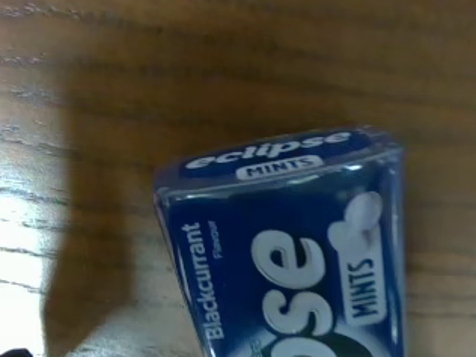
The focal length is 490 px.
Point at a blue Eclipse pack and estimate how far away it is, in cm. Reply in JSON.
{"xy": [279, 208], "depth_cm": 7.3}
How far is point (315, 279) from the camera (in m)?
0.078
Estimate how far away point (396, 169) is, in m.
0.076
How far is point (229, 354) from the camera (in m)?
0.081
